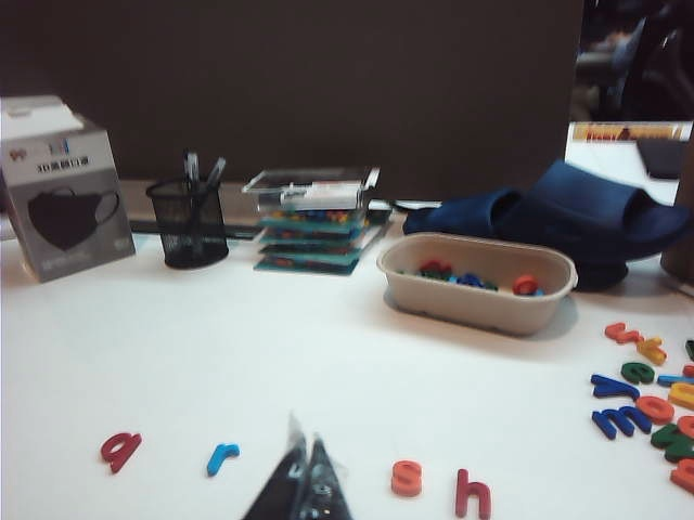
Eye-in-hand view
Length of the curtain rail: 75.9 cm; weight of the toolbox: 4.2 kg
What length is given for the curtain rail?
75.9 cm
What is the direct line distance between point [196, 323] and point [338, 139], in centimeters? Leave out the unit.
36.4
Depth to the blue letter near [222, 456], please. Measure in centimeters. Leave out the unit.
34.2
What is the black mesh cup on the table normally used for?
Holding pens and pencils
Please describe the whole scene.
A white table has colourful plastic letters spread along the front and piled at the right, with a gripper's tips reaching in from the bottom. Behind them are a box with a picture of a black face mask, a black mesh cup with pens, a stack of flat clear packs, a beige tub of more letters and a pair of dark blue slip-on shoes. A dark panel stands behind the table.
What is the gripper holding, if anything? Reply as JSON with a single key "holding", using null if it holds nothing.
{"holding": null}
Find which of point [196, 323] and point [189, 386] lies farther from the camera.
point [196, 323]
